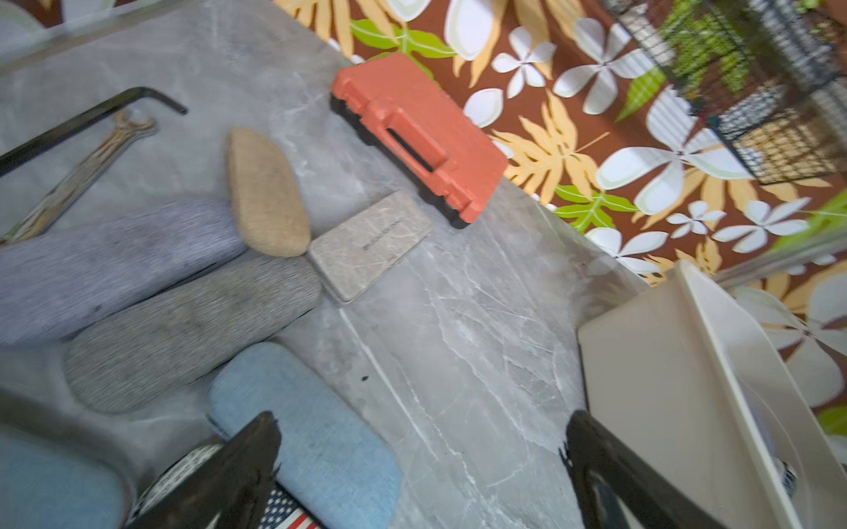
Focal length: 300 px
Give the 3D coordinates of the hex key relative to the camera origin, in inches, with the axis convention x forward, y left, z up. (9.9, 11.5, 4.3)
